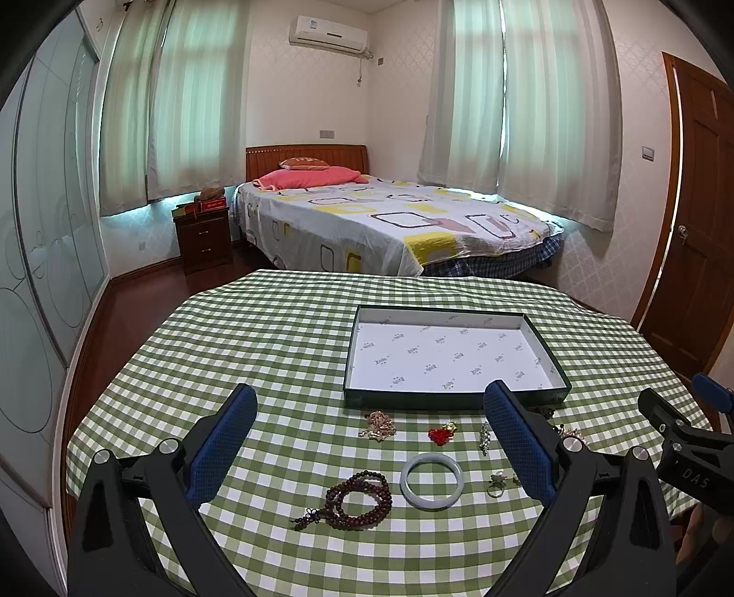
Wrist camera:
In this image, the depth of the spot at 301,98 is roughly two hundred nineteen centimetres.
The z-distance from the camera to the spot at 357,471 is twenty-seven centimetres.
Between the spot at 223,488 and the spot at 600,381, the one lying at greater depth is the spot at 600,381.
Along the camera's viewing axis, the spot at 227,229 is two hundred centimetres out.
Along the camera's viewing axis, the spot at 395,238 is eighty centimetres out.
